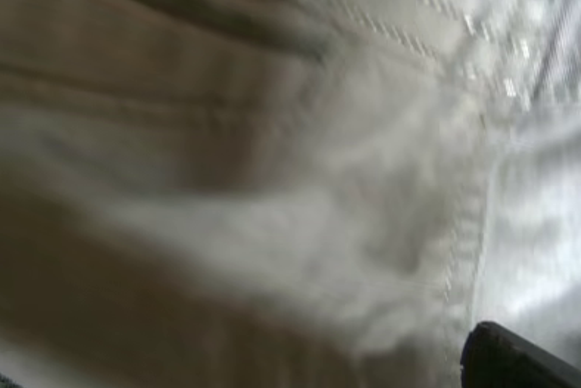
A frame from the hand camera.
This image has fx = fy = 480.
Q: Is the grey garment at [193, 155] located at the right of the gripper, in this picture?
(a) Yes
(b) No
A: b
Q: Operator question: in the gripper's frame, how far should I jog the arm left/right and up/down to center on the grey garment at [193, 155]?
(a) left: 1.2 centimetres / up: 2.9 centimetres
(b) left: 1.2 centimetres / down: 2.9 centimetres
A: a
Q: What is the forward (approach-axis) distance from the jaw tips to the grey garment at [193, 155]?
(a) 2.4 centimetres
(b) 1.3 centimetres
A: a
